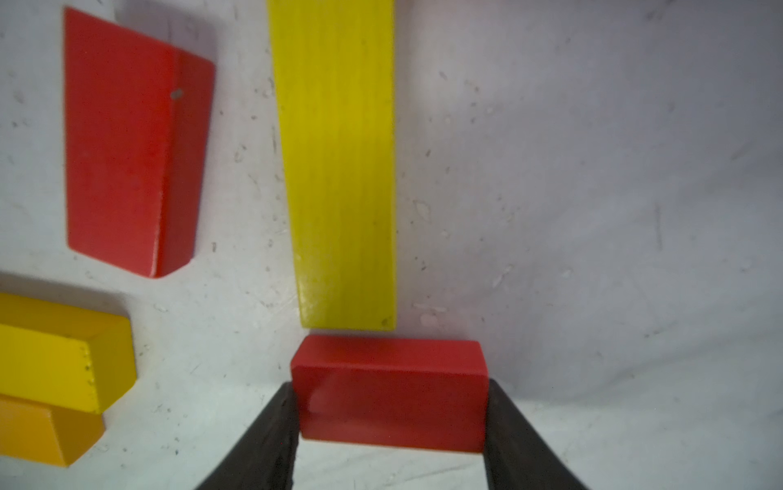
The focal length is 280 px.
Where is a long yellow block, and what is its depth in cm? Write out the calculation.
Pixel: (339, 162)
Edge pixels: (284, 165), (394, 165)
Size in the image = 394 - 284 = 110 px
True size: about 2.9 cm
Distance from the camera = focal length * true size / size in the image = 280 * 2.9 / 110 = 7.4 cm
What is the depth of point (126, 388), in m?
0.106
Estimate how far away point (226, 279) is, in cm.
9.7
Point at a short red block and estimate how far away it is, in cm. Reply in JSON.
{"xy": [389, 398], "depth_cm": 8.6}
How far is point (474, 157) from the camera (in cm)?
8.1
